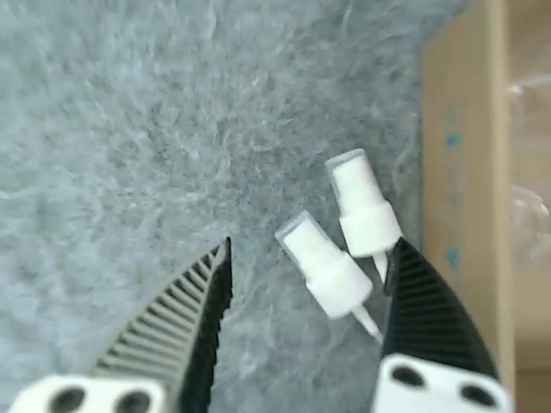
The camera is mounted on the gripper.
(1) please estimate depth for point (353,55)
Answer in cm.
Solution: ~16.5cm
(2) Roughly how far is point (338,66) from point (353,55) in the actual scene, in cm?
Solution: ~0.8cm
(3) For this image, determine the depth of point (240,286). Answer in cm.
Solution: ~16.3cm
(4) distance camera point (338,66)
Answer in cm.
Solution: ~16.4cm
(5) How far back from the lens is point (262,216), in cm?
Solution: ~16.3cm
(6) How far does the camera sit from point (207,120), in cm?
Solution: ~16.1cm
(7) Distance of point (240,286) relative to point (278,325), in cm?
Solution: ~2.3cm
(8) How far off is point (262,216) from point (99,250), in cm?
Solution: ~6.8cm
